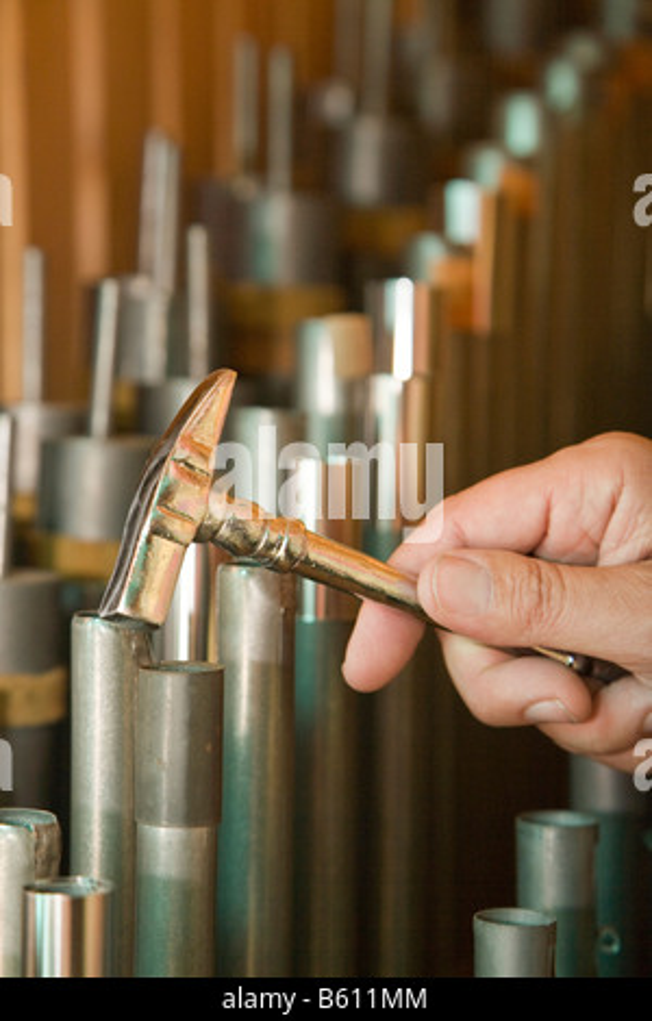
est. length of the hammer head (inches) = 2
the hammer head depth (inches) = 21
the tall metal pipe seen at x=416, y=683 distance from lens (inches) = 27
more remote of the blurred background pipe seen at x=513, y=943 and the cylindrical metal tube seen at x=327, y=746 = cylindrical metal tube
